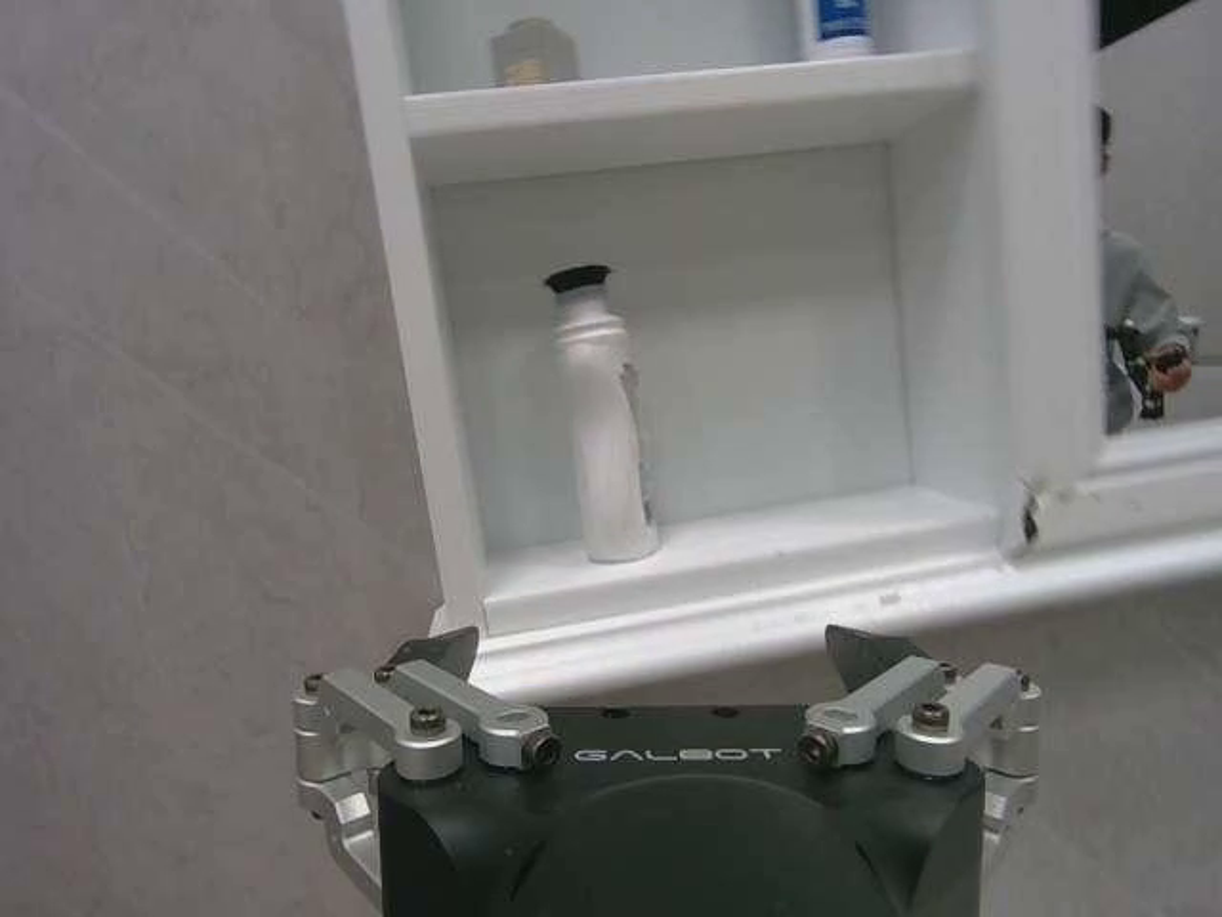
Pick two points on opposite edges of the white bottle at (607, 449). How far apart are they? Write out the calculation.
Actual span ≈ 15.6 cm
Edges: (580, 265), (624, 560)
Span in the image = √((624 - 580)² + (560 - 265)²) = 298 px
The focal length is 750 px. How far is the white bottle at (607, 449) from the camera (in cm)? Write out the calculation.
Distance from the camera = focal length × actual span / span in the image = 750 × 15.6 / 298 = 39.3 cm
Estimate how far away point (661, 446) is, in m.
0.472
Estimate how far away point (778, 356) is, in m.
0.473
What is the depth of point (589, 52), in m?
0.424
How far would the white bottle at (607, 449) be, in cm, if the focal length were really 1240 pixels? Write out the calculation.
Distance from the camera = focal length × actual span / span in the image = 1240 × 15.6 / 298 = 64.9 cm
